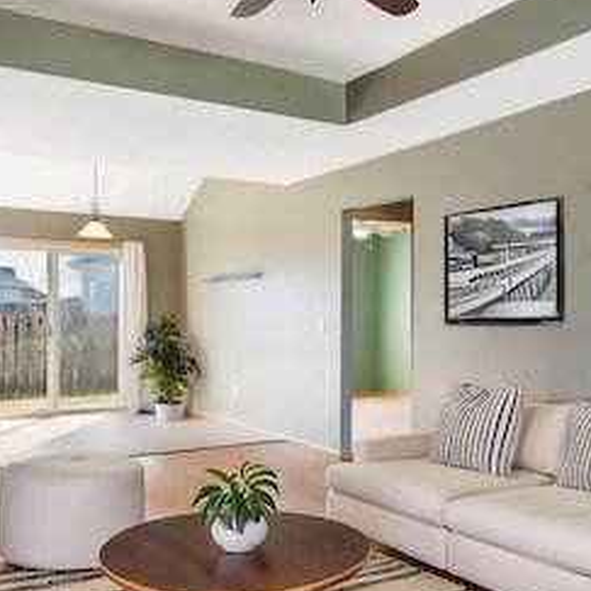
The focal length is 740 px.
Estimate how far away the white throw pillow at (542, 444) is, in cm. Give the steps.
Edge pixels: (553, 402), (535, 473)
Physical size ≈ 36.4 cm
Apparent size = √((553 - 535)² + (473 - 402)²) = 73 px
Distance from the camera = focal length × physical size / apparent size = 740 × 36.4 / 73 = 369.0 cm
